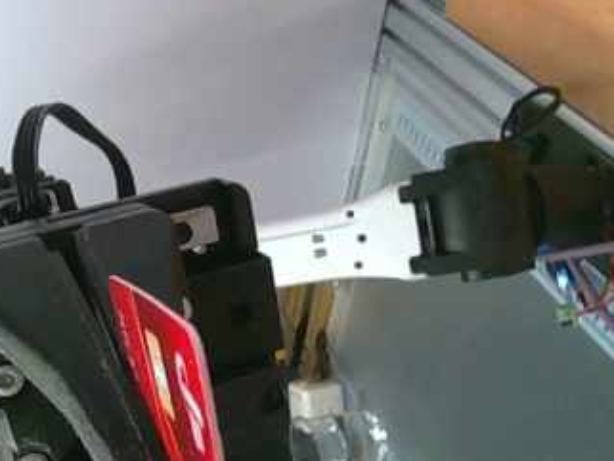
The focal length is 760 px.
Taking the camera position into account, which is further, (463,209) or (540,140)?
(540,140)

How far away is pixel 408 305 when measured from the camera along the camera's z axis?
31.98 inches

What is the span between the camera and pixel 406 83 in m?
0.769

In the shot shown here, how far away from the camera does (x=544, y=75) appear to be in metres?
0.608

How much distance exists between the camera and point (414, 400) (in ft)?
2.695

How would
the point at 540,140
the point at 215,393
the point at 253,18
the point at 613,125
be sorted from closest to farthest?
1. the point at 215,393
2. the point at 613,125
3. the point at 540,140
4. the point at 253,18

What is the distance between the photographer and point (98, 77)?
0.684 m

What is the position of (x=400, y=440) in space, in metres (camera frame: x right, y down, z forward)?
(0.107, 0.242, 0.857)

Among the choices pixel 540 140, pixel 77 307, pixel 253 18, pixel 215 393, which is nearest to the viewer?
pixel 77 307

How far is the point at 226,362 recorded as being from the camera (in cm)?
19.5

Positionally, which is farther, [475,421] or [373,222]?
[475,421]

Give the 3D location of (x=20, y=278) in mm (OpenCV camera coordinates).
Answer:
(-57, 9, 145)

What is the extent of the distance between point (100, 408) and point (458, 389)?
0.666 m

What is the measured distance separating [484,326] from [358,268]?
0.237 metres

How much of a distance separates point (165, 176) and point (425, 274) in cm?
37.2

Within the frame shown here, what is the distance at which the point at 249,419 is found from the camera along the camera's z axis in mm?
192

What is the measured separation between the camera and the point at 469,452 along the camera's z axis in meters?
0.740

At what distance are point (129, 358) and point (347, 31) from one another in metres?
0.697

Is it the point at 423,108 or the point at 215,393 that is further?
the point at 423,108

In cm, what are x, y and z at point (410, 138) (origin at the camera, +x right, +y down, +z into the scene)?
(10.1, -8.9, 77.7)

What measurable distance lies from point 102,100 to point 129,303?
0.628m

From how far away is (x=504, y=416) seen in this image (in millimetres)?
685

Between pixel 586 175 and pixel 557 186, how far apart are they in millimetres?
28
